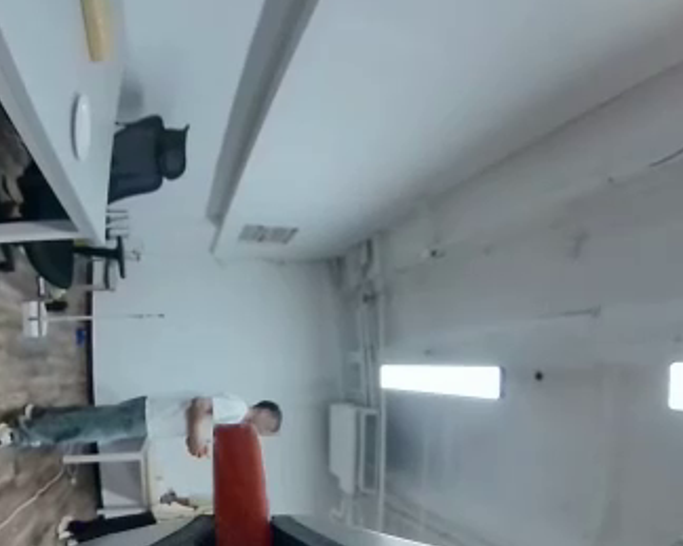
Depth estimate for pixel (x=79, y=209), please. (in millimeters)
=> Around 701 mm
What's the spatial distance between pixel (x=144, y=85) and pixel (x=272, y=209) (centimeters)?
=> Around 144.9 cm
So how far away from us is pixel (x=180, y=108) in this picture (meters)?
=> Around 1.655 m
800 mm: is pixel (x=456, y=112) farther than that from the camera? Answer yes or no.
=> Yes
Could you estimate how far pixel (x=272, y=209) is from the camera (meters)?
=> Around 2.734 m
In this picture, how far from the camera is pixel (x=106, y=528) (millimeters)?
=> Around 1410 mm
